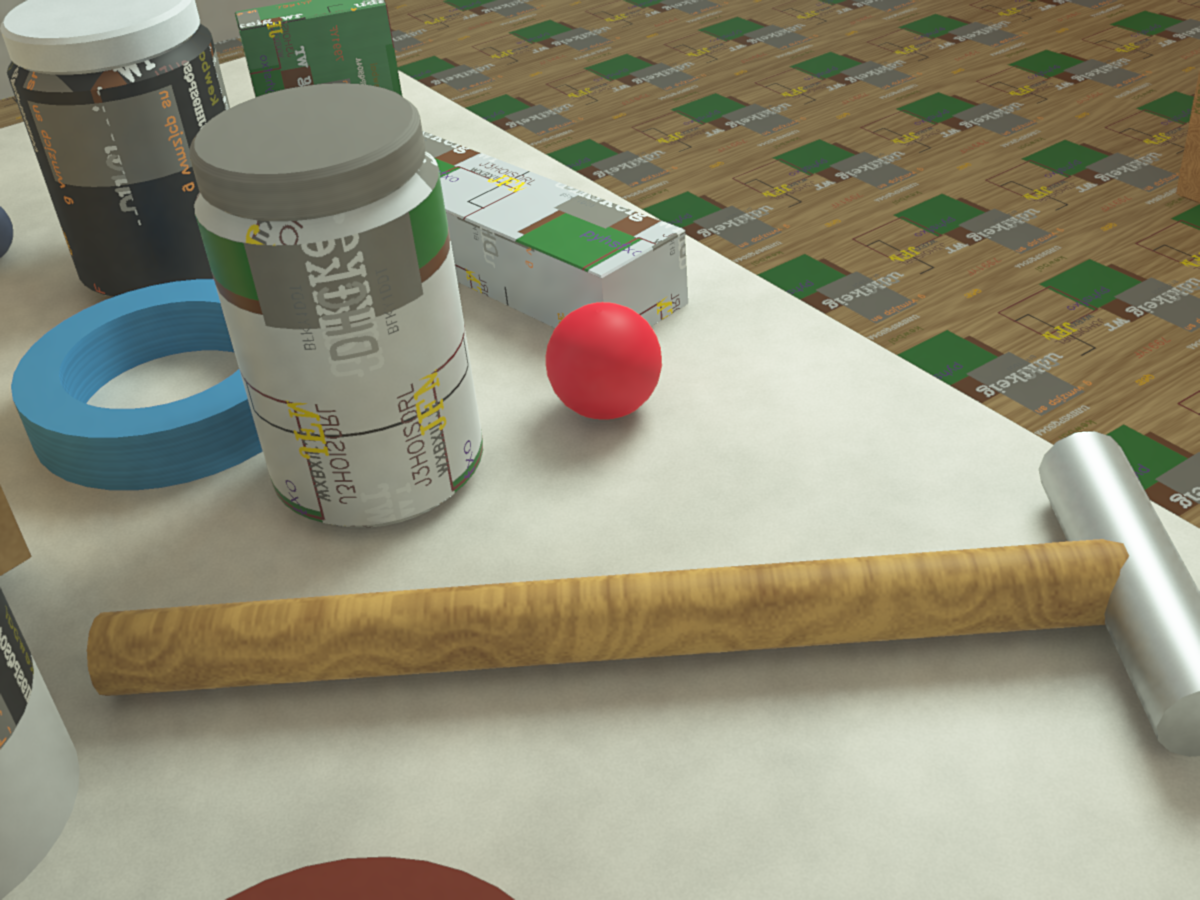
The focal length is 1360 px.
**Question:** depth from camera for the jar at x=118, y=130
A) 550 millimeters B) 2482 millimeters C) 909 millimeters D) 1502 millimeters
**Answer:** A

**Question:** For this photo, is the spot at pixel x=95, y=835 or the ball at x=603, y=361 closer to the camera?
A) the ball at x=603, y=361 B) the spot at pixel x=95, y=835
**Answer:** B

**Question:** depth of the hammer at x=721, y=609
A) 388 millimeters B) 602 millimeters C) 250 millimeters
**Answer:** A

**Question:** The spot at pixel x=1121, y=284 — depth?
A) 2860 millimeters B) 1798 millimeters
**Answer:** B

